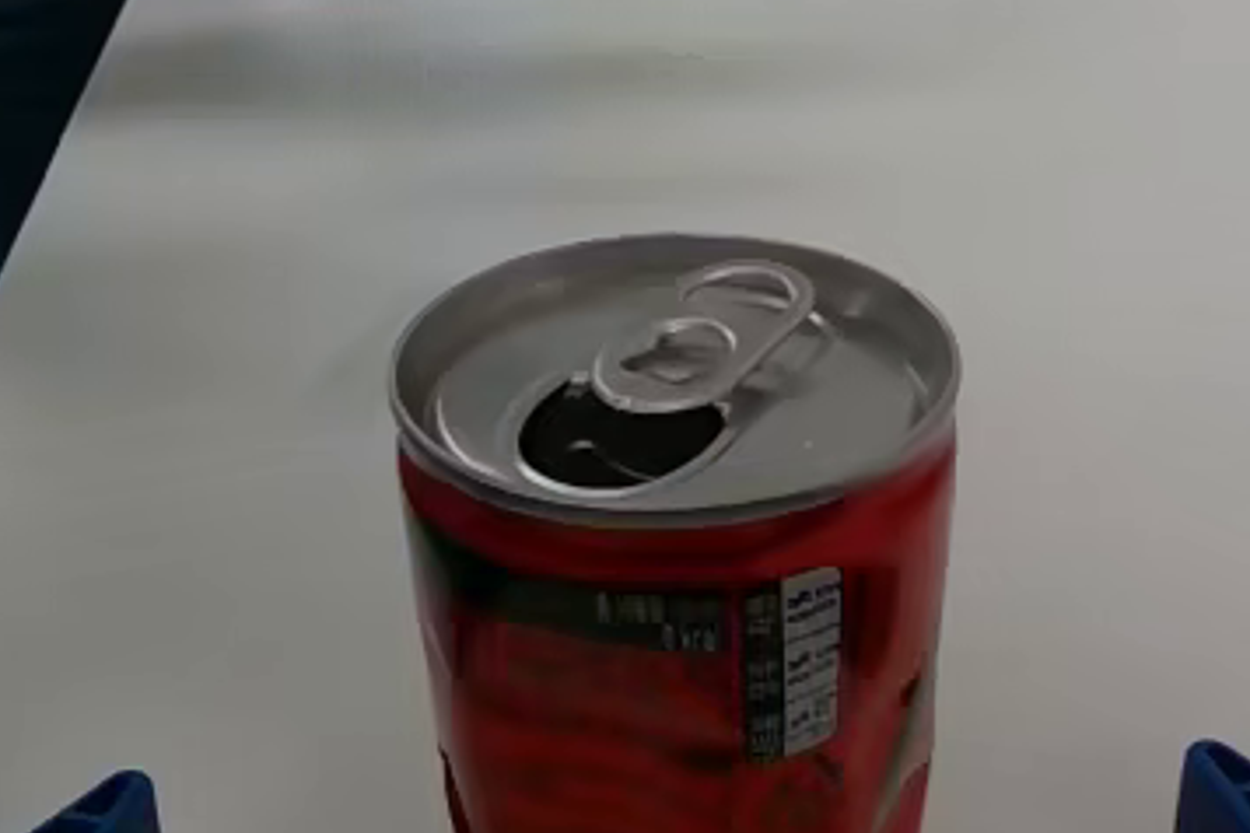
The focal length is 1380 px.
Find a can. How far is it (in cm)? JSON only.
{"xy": [684, 582], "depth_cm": 10.9}
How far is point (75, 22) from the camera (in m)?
1.06
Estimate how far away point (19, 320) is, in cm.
37.4
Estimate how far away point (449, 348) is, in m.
0.13
